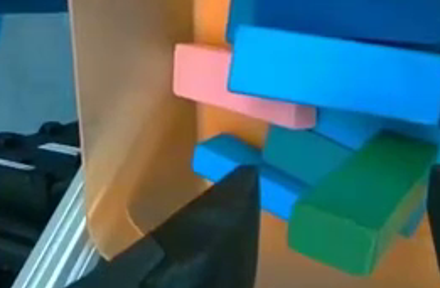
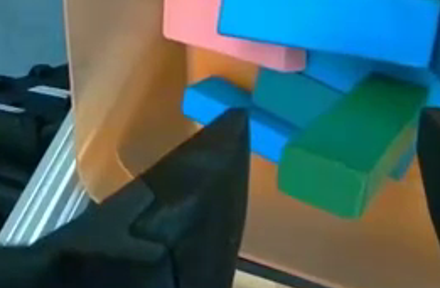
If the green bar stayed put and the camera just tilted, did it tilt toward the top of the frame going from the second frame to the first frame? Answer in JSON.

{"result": "yes"}

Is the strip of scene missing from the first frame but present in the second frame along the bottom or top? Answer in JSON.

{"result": "bottom"}

